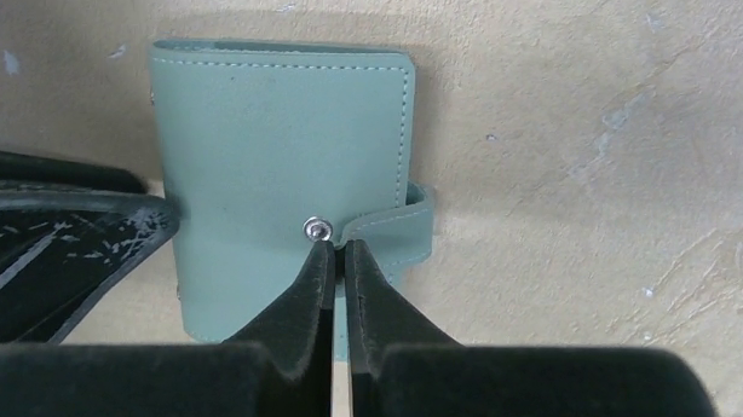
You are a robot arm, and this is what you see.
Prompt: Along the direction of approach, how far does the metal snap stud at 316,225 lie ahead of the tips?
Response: 0.4 inches

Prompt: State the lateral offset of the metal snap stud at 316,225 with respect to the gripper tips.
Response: 0.3 inches left

